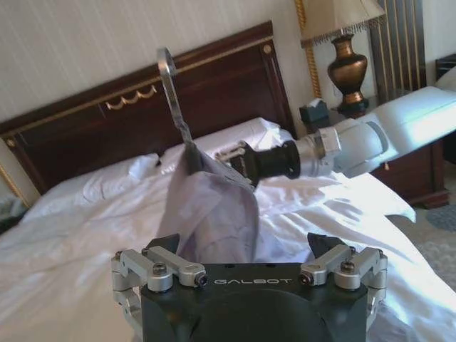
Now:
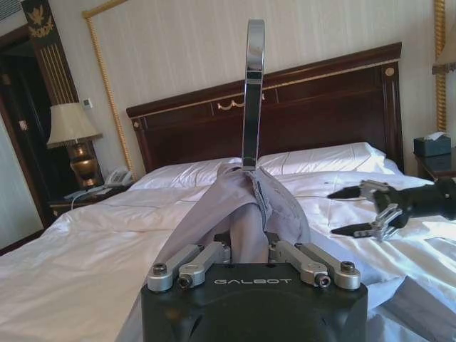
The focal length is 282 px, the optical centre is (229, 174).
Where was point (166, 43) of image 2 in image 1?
[23, 40]
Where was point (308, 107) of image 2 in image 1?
[202, 92]
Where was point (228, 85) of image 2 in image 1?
[113, 81]
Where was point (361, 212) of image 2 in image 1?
[269, 191]
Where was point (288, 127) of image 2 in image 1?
[187, 115]
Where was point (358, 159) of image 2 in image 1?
[257, 135]
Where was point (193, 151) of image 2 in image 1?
[91, 159]
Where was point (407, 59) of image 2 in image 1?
[279, 36]
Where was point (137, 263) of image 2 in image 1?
[53, 310]
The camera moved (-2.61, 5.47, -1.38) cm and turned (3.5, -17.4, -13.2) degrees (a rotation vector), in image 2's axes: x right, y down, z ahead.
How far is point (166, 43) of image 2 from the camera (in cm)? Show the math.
In image 1: (23, 40)
Lens distortion: small
Without the rotation = (23, 40) rotated by (-3.5, 17.4, 13.2) degrees = (163, 49)
Parallax in y = 49 - 43 = 6 px, too small to triangulate
Estimated depth ≈ 209.6 cm
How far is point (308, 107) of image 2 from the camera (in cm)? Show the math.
In image 1: (202, 92)
Lens distortion: small
Without the rotation = (202, 92) rotated by (-3.5, 17.4, 13.2) degrees = (306, 114)
Parallax in y = 114 - 107 = 7 px, too small to triangulate
Estimated depth ≈ 180.5 cm
